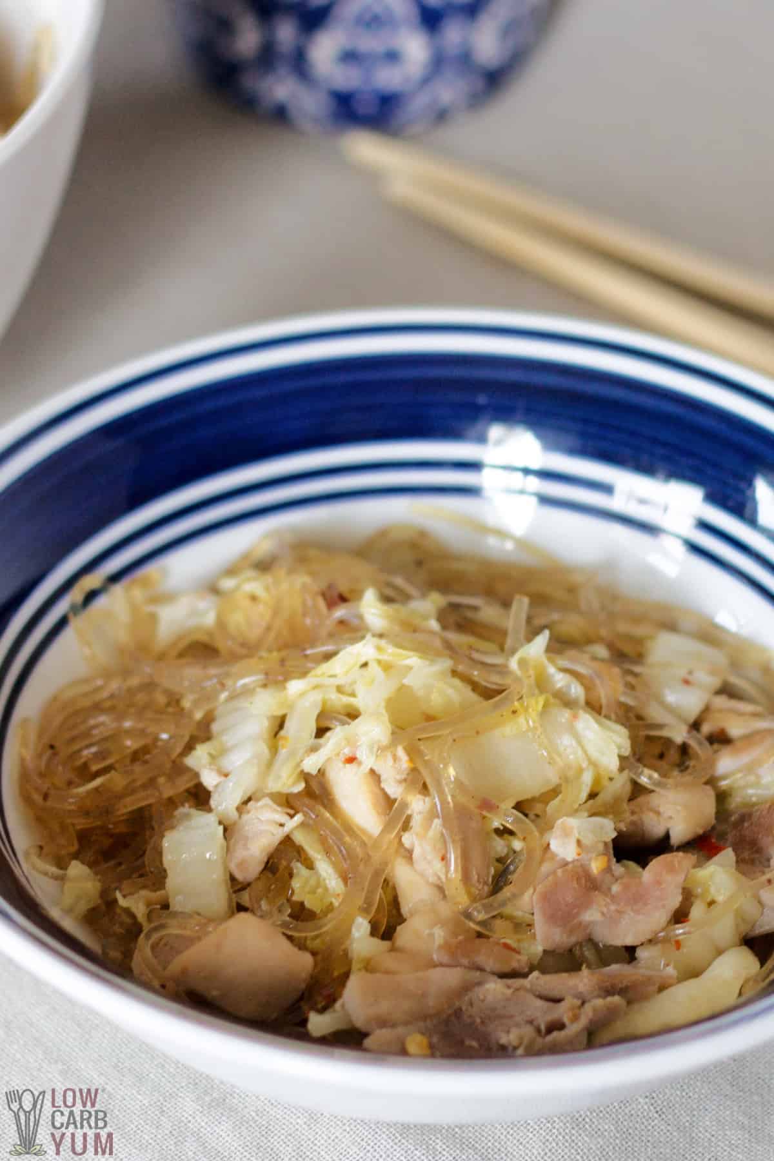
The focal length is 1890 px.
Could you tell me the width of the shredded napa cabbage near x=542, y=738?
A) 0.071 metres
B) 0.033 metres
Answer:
B) 0.033 metres
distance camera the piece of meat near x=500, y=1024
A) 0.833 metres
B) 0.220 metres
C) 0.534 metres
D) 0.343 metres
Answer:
D) 0.343 metres
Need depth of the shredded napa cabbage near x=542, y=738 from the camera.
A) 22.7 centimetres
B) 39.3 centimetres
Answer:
B) 39.3 centimetres
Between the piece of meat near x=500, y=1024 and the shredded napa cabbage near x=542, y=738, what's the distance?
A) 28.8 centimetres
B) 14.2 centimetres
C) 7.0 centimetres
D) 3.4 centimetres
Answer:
C) 7.0 centimetres
